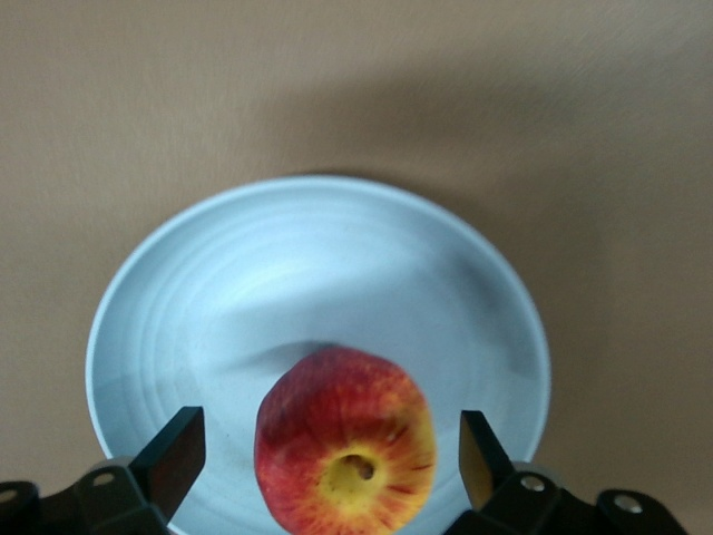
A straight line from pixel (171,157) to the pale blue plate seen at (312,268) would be 7.6 cm long.
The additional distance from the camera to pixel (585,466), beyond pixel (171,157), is 5.0 cm.
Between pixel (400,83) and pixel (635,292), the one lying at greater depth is pixel (635,292).
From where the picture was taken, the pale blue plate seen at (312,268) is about 19.0 cm away.
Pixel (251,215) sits 17.5 cm from the camera.
